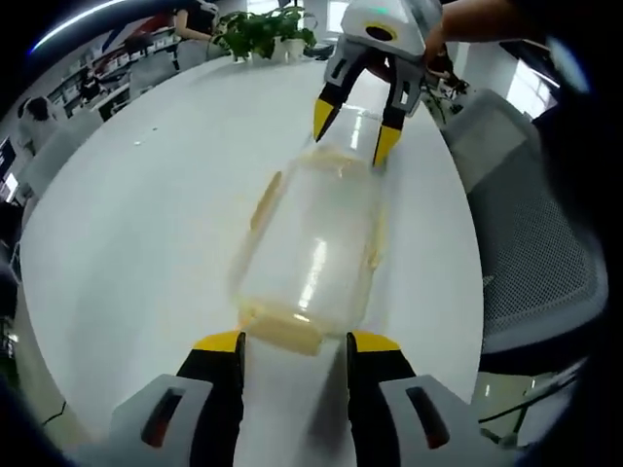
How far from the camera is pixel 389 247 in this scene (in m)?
0.178

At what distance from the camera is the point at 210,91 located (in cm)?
42.2

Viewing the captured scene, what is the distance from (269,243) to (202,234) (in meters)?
0.067

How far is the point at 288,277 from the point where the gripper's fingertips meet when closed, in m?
0.043

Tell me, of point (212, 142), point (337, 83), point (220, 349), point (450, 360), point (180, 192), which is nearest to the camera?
point (220, 349)

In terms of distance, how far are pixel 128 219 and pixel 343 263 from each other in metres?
0.261

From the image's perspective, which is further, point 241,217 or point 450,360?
point 241,217

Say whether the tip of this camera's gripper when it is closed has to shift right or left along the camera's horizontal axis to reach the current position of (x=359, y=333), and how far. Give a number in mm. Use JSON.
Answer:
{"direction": "right", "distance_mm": 33}

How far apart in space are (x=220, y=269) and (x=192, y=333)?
6.0 cm

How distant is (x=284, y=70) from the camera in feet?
1.706

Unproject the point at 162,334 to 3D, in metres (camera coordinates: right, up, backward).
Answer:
(-0.121, -0.082, -0.128)

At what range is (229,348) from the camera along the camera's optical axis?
79 millimetres

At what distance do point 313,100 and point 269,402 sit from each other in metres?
0.462

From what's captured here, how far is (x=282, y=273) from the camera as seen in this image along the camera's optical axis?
0.163 metres

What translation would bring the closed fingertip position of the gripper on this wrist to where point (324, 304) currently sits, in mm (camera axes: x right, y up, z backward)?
(17, -1, -26)

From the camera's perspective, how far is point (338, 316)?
14.5 cm

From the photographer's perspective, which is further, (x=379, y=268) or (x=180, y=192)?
(x=180, y=192)

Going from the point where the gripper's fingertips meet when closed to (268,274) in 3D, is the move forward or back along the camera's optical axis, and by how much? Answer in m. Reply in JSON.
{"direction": "forward", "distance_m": 0.038}

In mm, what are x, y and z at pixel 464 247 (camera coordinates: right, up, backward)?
(177, -12, -180)

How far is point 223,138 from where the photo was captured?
0.270 m

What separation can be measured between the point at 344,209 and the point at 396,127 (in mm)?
102

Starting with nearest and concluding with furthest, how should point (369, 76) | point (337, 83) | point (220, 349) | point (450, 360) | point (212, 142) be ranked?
point (220, 349) < point (450, 360) < point (337, 83) < point (212, 142) < point (369, 76)

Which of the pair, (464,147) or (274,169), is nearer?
(274,169)

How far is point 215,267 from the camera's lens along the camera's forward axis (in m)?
0.164

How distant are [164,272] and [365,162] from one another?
0.257 meters

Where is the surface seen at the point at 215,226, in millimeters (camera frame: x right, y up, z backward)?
(-87, 10, -186)

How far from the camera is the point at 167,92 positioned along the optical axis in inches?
19.92
